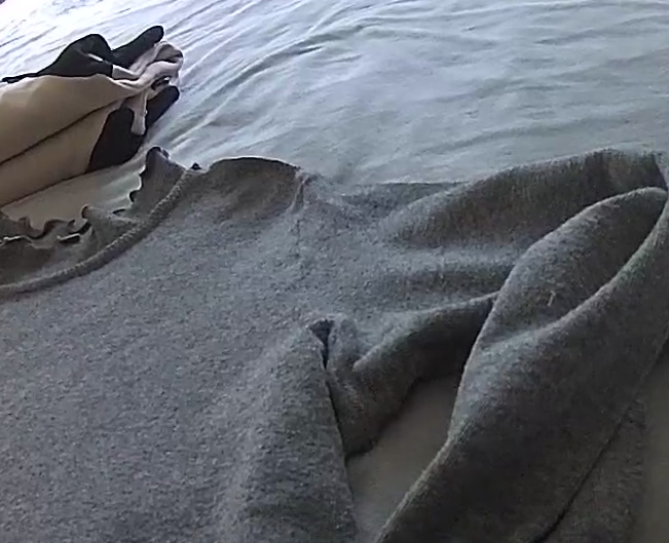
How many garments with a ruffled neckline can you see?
There is one garment with a ruffled neckline.
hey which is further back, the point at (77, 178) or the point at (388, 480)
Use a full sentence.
Ranking the point at (77, 178) and the point at (388, 480) by depth, the farther comes out as the point at (77, 178).
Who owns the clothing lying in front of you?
I can't tell from the photo who owns it.
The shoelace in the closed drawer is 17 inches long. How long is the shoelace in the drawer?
17 inches
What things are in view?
A grey knit garment, a beige and black fabric item, and a pale sheet.
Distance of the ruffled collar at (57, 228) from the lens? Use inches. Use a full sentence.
Relative to the camera, the ruffled collar at (57, 228) sits at a depth of 15.6 in.
